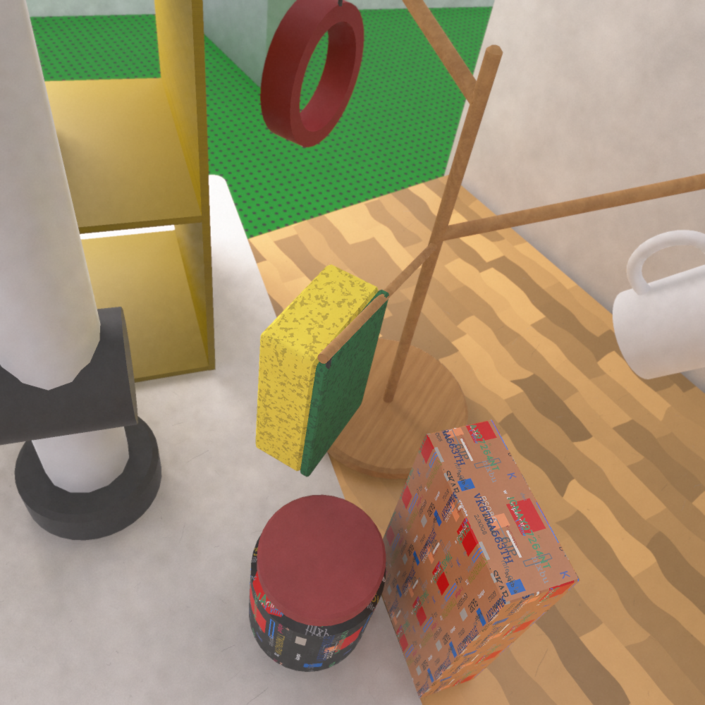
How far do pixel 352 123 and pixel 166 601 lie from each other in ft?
6.84

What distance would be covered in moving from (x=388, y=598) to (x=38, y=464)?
0.840ft

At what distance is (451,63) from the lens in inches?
13.65

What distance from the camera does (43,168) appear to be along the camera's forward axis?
0.26 m

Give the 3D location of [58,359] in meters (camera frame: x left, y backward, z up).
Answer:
(0.152, -0.334, -0.003)

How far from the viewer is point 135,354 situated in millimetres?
551

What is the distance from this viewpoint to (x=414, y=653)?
407mm

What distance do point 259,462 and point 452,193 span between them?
0.26 m

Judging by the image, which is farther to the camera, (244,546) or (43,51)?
(43,51)

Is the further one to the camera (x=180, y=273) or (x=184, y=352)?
(x=180, y=273)

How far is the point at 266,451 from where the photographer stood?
0.39 meters

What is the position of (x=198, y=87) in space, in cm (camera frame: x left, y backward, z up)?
(8.7, -36.4, 14.9)

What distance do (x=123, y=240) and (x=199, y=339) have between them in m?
0.15

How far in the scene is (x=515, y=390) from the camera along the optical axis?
1.947ft

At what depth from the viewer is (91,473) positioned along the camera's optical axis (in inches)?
16.56

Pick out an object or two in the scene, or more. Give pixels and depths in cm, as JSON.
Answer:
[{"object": "box", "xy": [467, 558], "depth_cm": 31.1}]

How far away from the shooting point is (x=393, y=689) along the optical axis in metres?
0.41

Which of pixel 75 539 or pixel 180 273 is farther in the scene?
pixel 180 273
